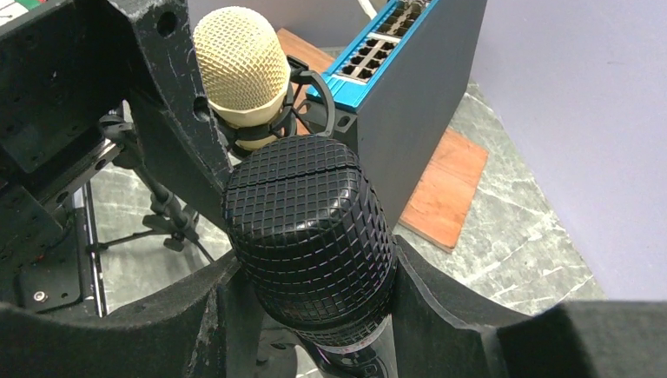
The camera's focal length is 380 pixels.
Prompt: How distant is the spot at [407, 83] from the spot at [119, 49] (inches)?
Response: around 10.7 in

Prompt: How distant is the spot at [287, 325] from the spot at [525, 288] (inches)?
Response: around 24.1 in

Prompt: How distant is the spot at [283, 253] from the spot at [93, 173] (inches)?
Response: around 5.1 in

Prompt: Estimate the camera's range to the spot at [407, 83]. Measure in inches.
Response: around 13.6 in

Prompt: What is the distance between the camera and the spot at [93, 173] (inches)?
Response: around 6.7 in

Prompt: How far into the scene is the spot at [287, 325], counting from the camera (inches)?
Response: around 2.6 in

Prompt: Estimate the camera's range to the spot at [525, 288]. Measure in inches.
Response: around 22.7 in

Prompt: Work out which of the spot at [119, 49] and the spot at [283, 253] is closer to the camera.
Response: the spot at [283, 253]

